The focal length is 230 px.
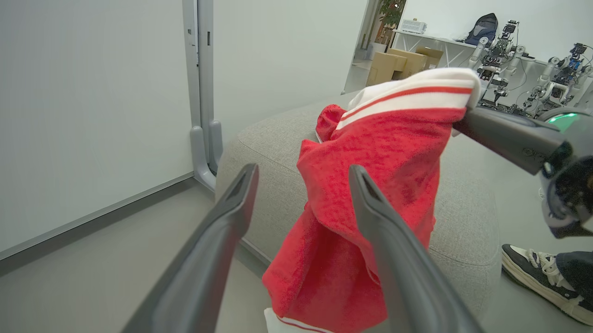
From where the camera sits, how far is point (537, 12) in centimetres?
231.6

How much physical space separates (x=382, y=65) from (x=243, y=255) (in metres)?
2.705

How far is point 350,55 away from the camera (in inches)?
52.65

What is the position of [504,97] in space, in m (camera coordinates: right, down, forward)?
(2.494, -0.734, 2.619)

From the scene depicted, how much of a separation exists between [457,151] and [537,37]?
3.284 metres

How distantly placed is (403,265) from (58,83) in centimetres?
61.1

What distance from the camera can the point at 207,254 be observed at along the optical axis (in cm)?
6.4

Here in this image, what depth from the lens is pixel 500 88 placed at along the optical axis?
2.270 metres

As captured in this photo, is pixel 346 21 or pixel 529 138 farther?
pixel 346 21

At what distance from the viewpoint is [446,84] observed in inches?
4.96

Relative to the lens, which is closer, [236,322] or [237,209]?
[237,209]

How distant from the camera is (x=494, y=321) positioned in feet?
1.842

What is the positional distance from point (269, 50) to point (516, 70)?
3.163m

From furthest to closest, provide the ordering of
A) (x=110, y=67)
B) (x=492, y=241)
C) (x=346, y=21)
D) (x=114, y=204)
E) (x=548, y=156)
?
(x=346, y=21) → (x=114, y=204) → (x=110, y=67) → (x=492, y=241) → (x=548, y=156)

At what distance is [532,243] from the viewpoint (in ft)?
2.866

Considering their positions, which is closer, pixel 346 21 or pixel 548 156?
pixel 548 156

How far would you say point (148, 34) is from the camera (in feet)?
1.618

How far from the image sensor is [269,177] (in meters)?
0.426

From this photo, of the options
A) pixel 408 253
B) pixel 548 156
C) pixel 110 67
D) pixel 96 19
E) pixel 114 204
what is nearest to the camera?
pixel 408 253

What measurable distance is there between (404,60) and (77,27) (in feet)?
9.511

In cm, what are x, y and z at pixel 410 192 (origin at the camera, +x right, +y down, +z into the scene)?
(6.8, 2.0, 13.6)

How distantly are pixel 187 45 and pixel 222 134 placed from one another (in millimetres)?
303

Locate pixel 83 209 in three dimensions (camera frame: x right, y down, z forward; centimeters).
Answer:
(-51.6, 12.3, 52.5)
